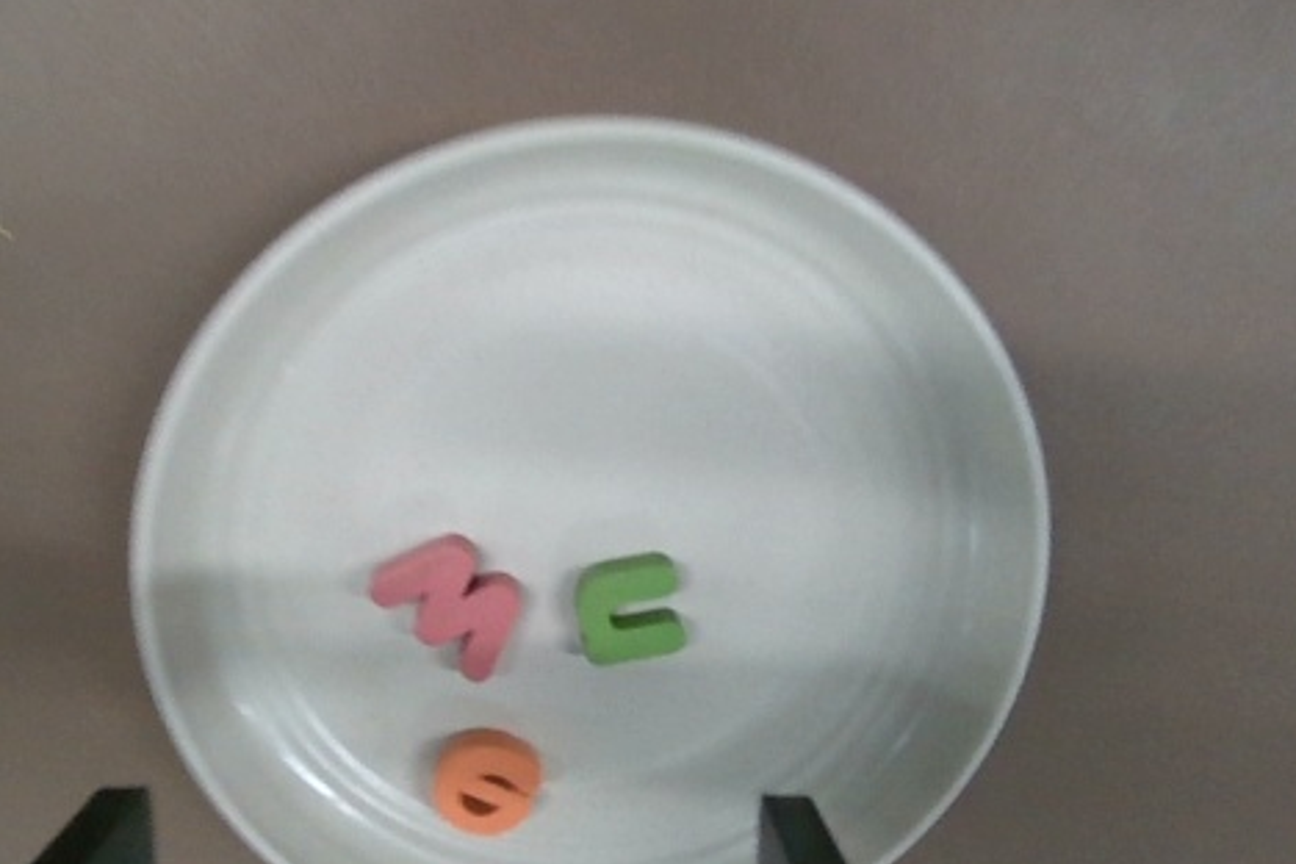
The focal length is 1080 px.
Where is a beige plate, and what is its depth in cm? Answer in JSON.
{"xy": [585, 264], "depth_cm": 23.3}
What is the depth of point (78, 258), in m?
0.235
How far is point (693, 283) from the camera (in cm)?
23.4
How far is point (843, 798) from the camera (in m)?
0.261
